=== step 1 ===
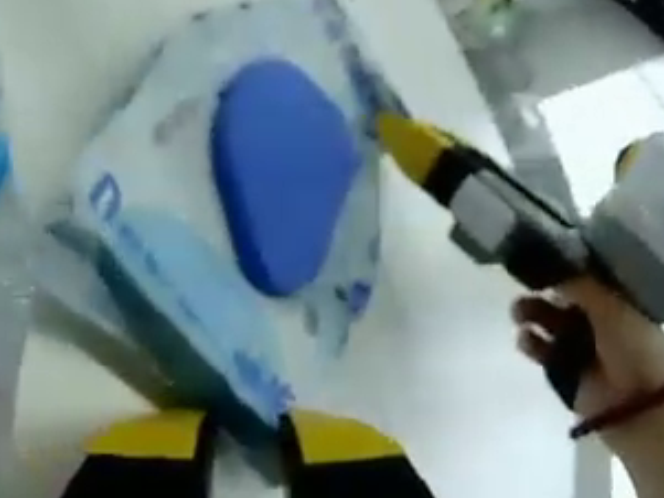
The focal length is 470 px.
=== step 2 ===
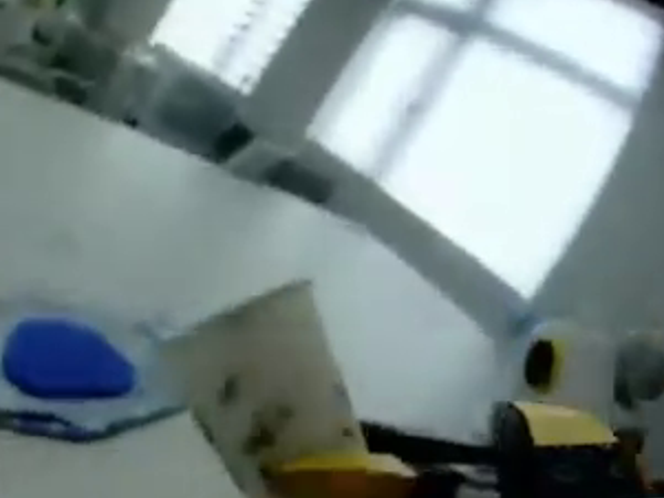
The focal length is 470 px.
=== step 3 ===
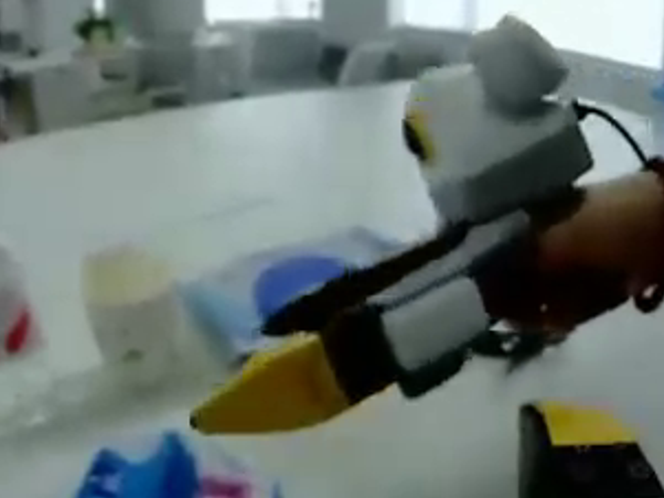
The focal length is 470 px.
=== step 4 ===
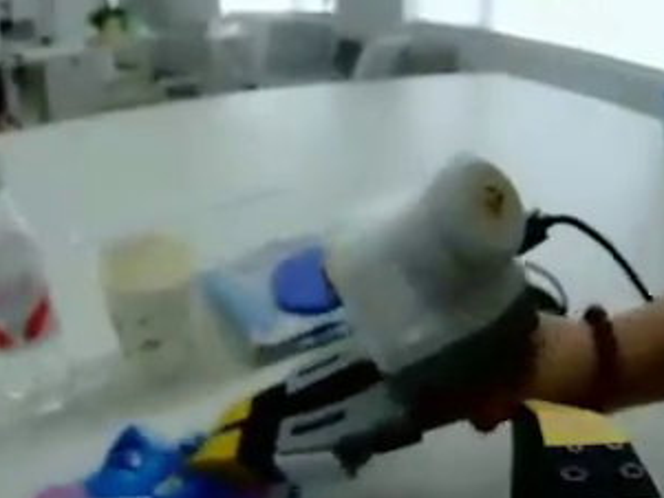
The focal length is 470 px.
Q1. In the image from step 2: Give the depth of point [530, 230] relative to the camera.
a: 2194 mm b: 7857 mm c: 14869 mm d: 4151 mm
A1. a

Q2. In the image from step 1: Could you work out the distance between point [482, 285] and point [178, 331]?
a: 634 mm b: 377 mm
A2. b

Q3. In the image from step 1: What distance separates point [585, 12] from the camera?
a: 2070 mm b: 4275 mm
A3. b

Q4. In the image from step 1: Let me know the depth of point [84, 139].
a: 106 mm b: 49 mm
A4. a

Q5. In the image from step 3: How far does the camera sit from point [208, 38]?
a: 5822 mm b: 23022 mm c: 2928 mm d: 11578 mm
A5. c

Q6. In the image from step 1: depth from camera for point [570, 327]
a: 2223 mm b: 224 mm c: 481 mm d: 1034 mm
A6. b

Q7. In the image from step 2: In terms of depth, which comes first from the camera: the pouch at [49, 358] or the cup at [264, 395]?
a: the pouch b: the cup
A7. b

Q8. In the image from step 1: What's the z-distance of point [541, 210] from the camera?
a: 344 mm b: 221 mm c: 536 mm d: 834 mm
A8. b

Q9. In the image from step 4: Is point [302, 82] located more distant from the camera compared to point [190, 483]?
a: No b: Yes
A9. b

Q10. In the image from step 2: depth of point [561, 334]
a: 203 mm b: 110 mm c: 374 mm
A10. a

